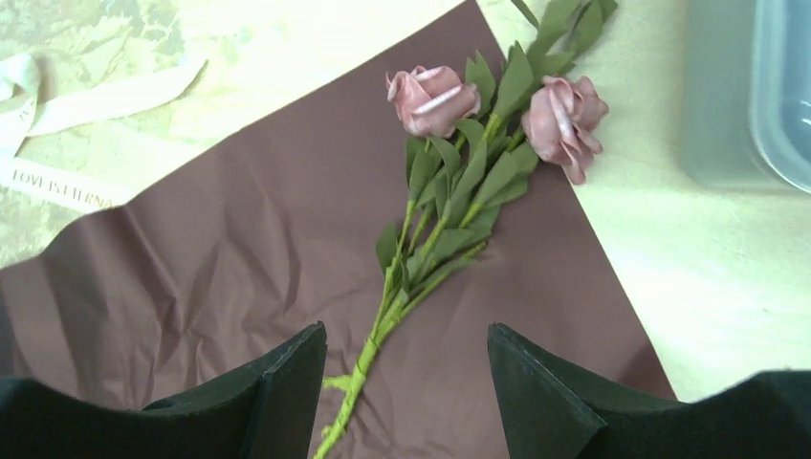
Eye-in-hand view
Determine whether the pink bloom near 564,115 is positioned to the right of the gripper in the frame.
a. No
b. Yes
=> b
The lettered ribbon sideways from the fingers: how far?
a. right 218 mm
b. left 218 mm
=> b
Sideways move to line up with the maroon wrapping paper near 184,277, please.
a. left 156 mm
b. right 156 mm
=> a
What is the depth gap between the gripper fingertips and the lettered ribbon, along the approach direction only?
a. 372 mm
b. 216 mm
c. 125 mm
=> b
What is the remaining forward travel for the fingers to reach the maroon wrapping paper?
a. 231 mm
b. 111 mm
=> b
